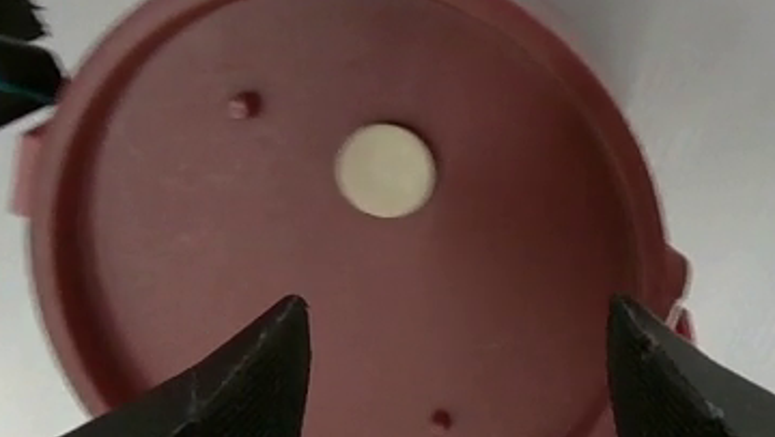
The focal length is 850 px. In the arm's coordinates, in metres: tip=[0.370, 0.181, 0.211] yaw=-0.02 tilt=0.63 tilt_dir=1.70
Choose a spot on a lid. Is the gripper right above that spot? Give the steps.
Lid: at (349, 130)
Going straight down, the gripper lands at: (474, 246)
Error right in the picture ≈ -0.028 m
Error up in the picture ≈ 0.026 m
Picture right, in the arm's axes = (cos(yaw), sin(yaw)) = (cos(-0.02), sin(-0.02)) = (1.000, -0.020)
Picture up, in the arm's axes = (-sin(yaw), cos(yaw)) = (0.020, 1.000)
Move = error right * picture right + error up * picture up = -0.028 * (1.000, -0.020) + 0.026 * (0.020, 1.000) = (-0.027, 0.027) m
New position = tip + move = (0.370, 0.181) + (-0.027, 0.027) = (0.343, 0.208) m
Length of the move = sqrt((-0.027)^2 + 0.027^2) = 0.038 m
Lined up (within 0.02 m)? 0.038 >= 0.02, so no
